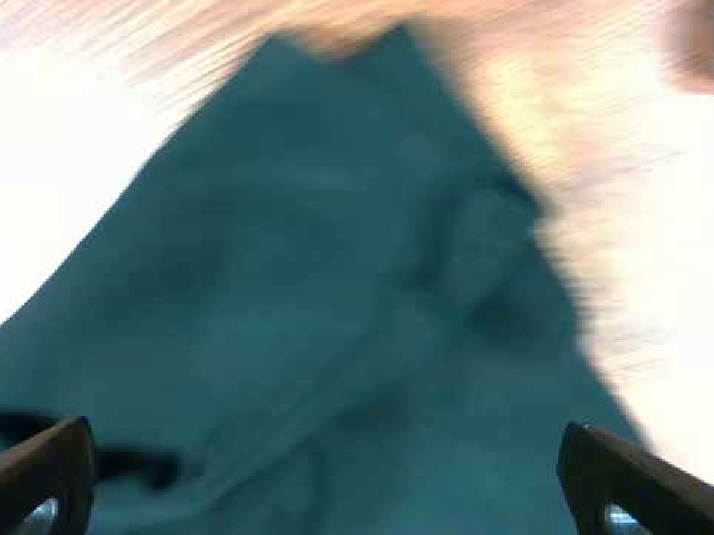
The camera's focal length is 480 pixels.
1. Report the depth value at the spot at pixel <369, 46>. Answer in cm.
Somewhere near 16.8 cm.
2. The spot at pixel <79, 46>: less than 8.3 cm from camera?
No.
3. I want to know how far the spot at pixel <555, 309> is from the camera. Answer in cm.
About 17.3 cm.
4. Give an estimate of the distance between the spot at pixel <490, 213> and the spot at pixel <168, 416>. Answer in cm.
roughly 15.6 cm
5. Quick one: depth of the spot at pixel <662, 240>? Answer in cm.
It's roughly 16.3 cm from the lens.
